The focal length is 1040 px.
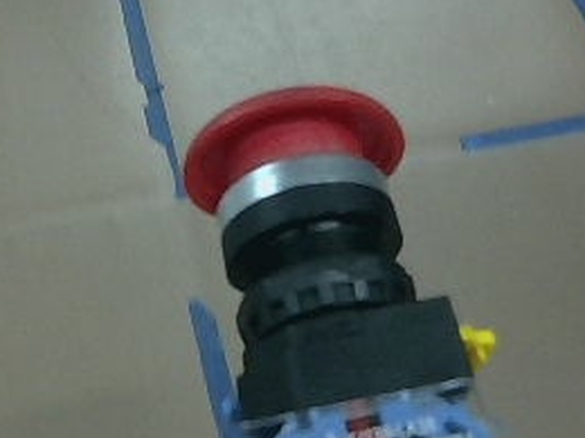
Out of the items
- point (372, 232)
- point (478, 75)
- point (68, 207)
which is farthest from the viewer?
point (478, 75)

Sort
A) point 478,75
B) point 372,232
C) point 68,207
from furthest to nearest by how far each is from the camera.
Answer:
1. point 478,75
2. point 68,207
3. point 372,232

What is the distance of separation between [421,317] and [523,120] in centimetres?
36.5

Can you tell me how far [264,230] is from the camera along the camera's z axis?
173 mm

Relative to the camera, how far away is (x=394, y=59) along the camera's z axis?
0.53 m

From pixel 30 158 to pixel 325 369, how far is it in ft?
1.14

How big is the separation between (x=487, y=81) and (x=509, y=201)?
0.249ft

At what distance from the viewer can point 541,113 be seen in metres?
0.51

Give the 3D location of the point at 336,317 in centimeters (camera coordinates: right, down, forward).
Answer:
(0.7, 1.5, 15.8)

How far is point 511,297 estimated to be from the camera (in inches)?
17.48

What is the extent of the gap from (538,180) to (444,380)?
0.35 meters

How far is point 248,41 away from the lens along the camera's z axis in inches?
20.82

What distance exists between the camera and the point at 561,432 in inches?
16.07

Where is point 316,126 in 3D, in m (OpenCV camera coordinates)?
(0.004, -0.017, 0.187)

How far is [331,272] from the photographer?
0.542 ft

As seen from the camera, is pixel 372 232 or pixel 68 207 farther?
pixel 68 207

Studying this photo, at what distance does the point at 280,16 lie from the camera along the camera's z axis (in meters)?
0.54

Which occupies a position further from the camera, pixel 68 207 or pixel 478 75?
pixel 478 75

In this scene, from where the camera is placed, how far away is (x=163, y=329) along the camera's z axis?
0.43m

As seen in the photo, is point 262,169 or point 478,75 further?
point 478,75

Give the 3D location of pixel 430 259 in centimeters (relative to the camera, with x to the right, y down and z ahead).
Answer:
(6.0, 1.7, 45.4)

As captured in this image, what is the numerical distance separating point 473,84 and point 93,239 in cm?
20.4
